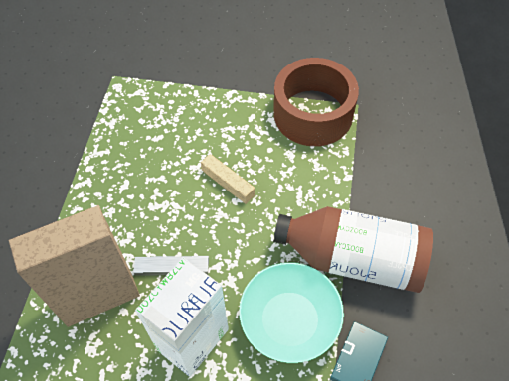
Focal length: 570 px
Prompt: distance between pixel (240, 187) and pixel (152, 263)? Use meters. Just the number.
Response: 0.13

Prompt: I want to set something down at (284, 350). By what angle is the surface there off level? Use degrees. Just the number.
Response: 41

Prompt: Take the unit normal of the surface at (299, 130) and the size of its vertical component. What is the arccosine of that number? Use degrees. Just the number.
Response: 90

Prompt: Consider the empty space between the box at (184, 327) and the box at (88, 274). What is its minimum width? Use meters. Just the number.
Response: 0.05

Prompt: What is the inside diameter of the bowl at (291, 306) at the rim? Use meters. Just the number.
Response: 0.10

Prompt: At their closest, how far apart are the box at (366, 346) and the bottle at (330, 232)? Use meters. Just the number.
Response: 0.04

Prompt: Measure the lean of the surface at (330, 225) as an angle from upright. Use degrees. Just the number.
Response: 88

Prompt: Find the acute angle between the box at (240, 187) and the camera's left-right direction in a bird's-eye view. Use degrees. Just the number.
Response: 42

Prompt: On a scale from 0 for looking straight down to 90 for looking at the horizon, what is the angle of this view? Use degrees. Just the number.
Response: 31

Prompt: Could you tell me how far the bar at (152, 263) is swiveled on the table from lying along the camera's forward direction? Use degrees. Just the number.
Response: 90

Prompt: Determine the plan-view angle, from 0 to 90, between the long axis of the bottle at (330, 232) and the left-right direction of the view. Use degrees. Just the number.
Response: 14

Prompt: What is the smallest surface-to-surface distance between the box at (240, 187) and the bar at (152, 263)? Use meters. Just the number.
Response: 0.08

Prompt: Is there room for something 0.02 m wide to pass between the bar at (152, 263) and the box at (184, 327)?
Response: yes

